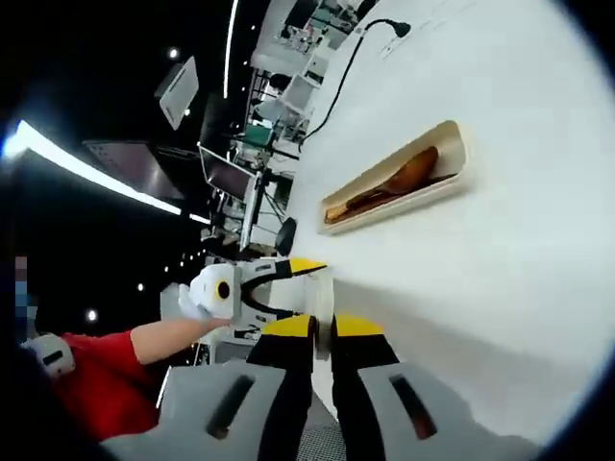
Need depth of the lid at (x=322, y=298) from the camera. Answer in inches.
4.6

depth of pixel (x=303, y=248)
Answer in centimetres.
41.5

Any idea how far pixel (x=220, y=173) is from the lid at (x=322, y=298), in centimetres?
77.9

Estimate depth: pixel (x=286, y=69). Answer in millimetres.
4534

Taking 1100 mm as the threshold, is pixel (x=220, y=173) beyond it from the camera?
No.

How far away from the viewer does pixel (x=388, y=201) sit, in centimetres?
18.6

